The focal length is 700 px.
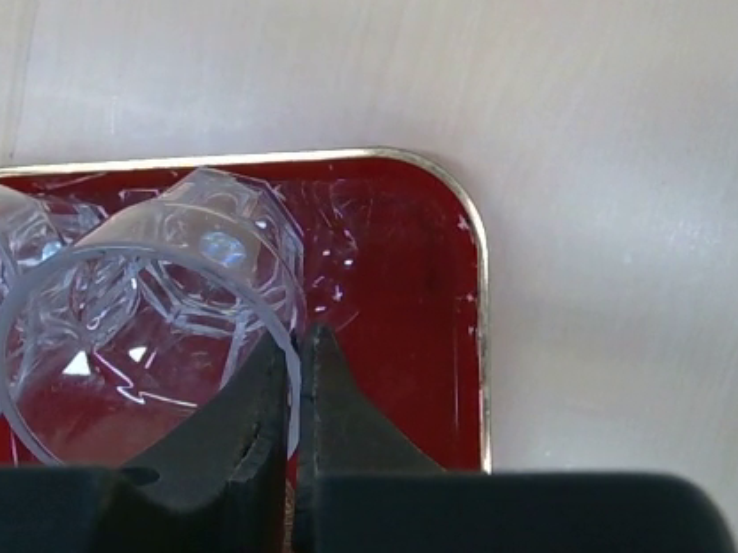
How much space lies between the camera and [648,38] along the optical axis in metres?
0.194

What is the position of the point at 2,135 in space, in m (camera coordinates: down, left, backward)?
(-0.046, 0.119, -0.218)

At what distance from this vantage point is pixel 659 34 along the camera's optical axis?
0.194m

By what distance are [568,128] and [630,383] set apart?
77 mm

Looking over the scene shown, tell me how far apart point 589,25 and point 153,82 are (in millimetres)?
129

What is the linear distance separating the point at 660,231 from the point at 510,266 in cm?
4.3

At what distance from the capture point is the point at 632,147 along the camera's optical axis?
0.656 ft

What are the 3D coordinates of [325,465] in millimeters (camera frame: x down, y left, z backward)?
(21, 5, -77)

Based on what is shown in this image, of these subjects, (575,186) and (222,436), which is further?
(575,186)

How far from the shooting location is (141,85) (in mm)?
211

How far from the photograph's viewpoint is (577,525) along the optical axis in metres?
0.033

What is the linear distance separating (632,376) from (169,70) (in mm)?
166

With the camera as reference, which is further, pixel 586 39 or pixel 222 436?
pixel 586 39

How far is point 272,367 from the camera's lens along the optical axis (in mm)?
115

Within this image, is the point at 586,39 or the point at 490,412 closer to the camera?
the point at 586,39

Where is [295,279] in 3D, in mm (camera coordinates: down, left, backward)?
(1, 21, -202)

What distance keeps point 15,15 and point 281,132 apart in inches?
3.70

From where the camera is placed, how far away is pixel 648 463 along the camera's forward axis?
8.45 inches

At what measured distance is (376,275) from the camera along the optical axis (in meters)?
0.208

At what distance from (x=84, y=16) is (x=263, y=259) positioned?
101mm

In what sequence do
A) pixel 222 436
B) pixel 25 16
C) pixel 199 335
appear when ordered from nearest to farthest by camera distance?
1. pixel 222 436
2. pixel 199 335
3. pixel 25 16

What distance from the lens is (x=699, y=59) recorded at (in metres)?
0.194

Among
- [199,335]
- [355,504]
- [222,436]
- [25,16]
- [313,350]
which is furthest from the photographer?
[25,16]
